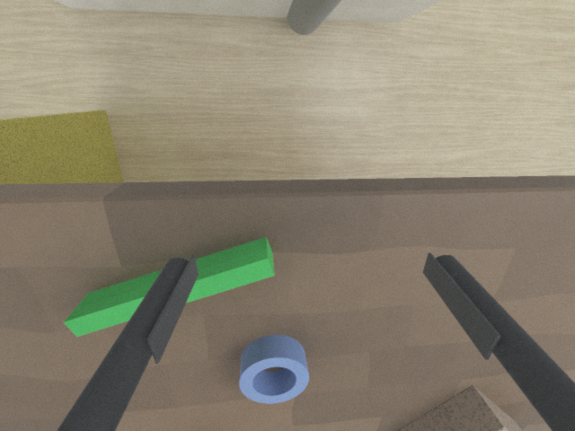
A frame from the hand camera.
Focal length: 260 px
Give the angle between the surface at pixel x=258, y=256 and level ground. 89 deg
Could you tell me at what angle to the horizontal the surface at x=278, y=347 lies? 90 deg
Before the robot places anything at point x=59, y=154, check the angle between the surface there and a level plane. 90 deg
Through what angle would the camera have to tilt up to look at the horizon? 65 deg
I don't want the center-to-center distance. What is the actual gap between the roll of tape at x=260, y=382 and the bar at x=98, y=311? 2.7in
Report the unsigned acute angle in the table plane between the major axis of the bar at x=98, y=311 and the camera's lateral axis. 17 deg
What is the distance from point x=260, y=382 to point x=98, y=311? 5.0in
